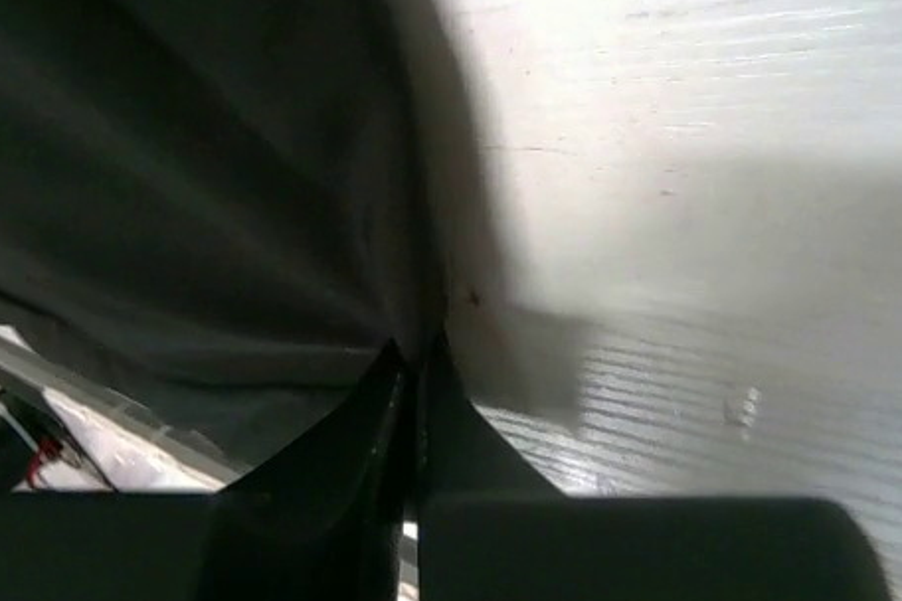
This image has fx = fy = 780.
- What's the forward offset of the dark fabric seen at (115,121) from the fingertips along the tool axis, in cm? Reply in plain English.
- In the pointing direction, the distance still to close between the jaws and the dark fabric seen at (115,121) is 4.0 centimeters.
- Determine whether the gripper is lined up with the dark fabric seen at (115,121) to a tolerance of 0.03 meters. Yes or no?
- no
